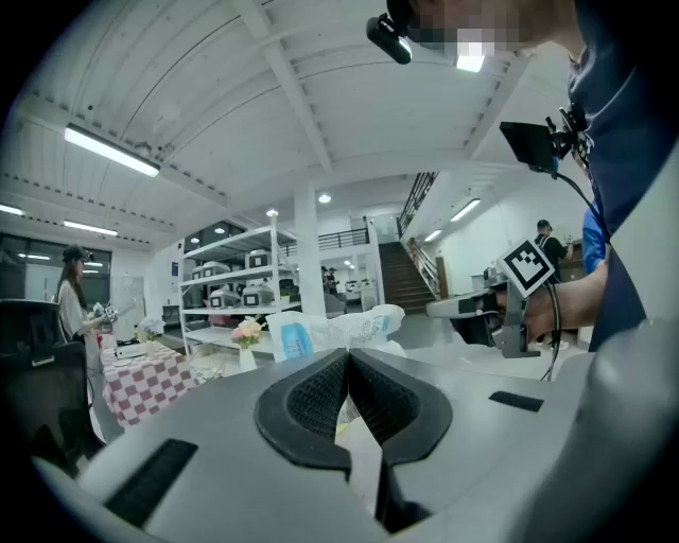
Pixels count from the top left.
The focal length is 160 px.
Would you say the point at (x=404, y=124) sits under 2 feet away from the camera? no
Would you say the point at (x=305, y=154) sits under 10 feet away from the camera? yes
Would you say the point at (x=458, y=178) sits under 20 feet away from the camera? yes
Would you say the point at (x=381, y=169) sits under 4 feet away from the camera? no
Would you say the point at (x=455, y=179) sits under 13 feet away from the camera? yes
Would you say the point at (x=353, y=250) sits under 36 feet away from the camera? yes
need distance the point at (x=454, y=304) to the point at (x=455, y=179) 11.6 feet
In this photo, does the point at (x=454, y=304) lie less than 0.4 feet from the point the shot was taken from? no
